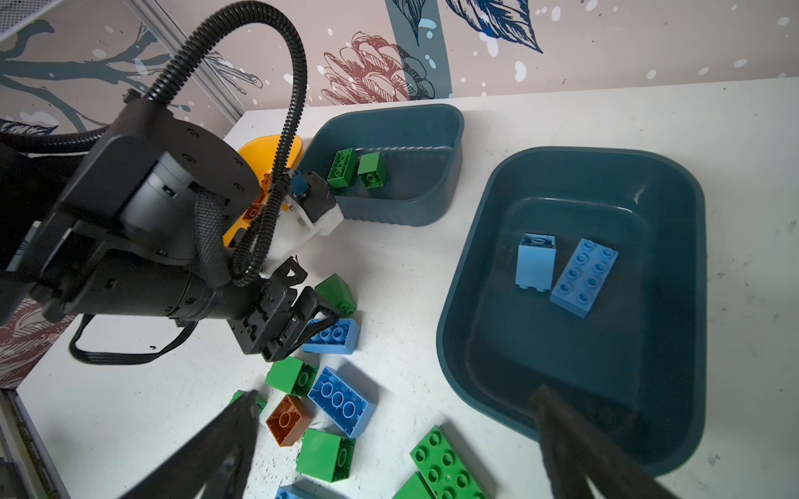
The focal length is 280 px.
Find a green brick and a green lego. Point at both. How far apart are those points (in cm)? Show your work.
Green brick: at (292, 375), depth ~ 29.8 cm
Green lego: at (326, 453), depth ~ 24.9 cm
Gap in the image plane ~ 6.5 cm
Depth gap = 29.8 - 24.9 = 4.9 cm
Straight-line distance = sqrt(gap in the image plane**2 + depth gap**2) = sqrt(6.5**2 + 4.9**2) = 8.1 cm
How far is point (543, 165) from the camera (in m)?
0.30
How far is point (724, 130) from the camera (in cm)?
30.2
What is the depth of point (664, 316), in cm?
21.9
